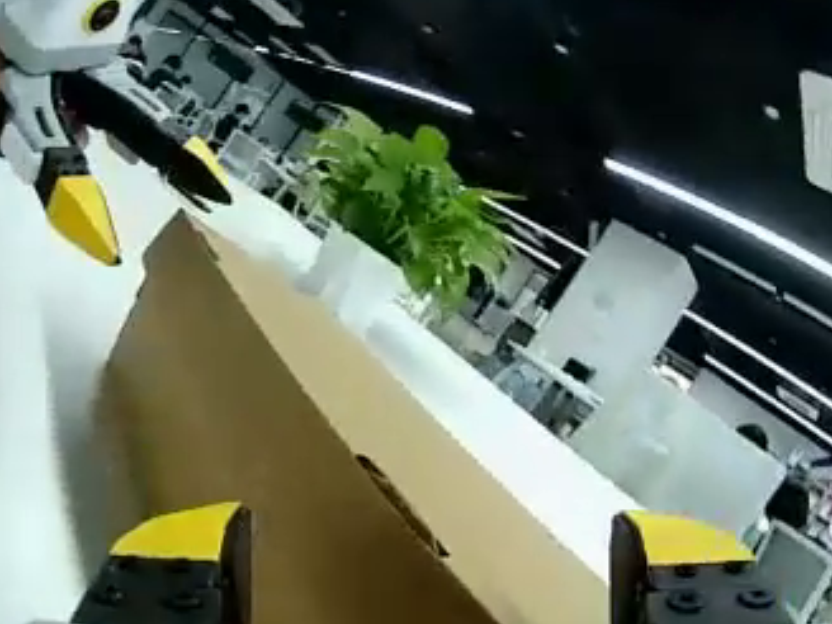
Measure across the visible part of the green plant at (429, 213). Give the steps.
Actual size ≈ 36.2 cm
Edge pixels: (333, 130), (498, 273)
Apparent size = √((498 - 333)² + (273 - 130)²) = 218 px
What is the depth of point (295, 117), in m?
5.112
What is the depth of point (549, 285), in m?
5.509
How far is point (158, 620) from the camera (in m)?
0.063
